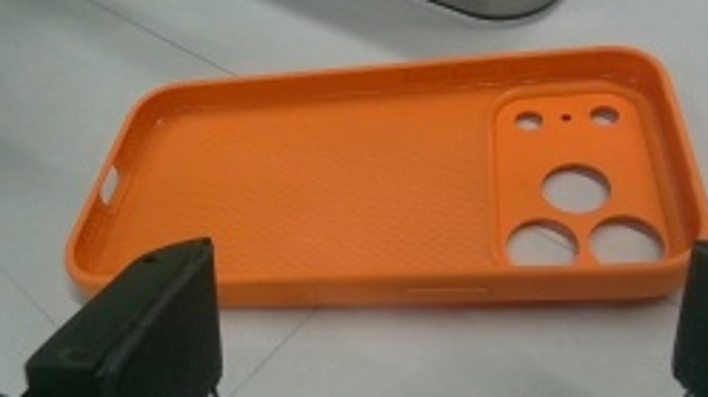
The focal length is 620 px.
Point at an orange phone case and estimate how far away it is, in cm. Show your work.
Location: (366, 181)
Endpoints: (96, 186), (698, 172)
Span in pixels = √((698 − 96)² + (186 − 172)²) = 602 px
Actual span ≈ 16.0 cm
Depth = focal length × actual span ÷ span in pixels = 620 × 16.0 ÷ 602 = 16.5 cm
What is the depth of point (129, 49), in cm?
22.6
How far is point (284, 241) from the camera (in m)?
0.158
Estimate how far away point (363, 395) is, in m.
0.133
